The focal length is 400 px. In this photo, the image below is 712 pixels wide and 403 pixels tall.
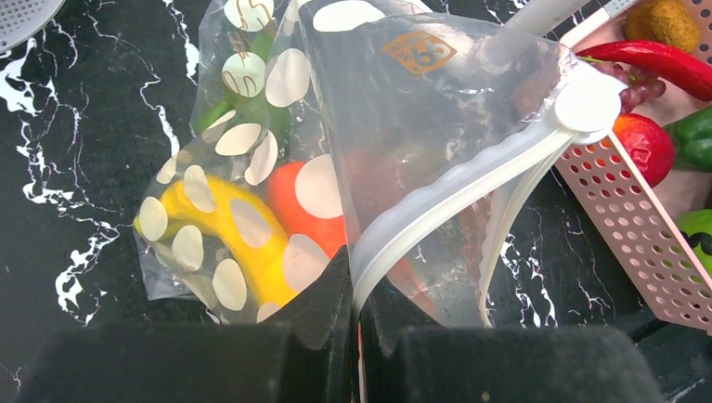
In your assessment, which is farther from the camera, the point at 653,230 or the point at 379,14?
the point at 653,230

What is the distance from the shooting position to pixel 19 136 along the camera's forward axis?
287 millimetres

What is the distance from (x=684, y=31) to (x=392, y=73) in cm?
38.8

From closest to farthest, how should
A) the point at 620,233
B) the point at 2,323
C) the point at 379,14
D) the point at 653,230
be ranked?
1. the point at 379,14
2. the point at 2,323
3. the point at 653,230
4. the point at 620,233

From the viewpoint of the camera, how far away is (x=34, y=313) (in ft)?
0.90

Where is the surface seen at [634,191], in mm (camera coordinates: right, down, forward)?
(222, -8, 313)

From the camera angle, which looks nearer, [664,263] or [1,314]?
[1,314]

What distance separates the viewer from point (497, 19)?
0.39 m

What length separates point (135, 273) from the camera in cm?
29.2

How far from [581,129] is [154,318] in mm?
299

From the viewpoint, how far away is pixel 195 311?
0.979 feet

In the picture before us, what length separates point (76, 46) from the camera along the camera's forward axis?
303mm

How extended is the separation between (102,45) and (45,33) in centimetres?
3.8

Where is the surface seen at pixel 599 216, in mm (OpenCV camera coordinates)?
(225, 14, 365)

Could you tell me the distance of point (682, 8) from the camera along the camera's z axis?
0.37m

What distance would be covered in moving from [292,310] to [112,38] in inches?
12.51

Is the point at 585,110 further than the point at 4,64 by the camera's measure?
No

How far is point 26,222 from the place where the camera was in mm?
281

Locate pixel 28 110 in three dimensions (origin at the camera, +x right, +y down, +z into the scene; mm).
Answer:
(-236, -65, 291)

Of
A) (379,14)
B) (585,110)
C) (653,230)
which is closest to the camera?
(585,110)

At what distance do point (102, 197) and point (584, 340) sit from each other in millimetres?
332

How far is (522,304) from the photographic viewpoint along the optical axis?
1.173 feet

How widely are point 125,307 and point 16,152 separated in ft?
0.44
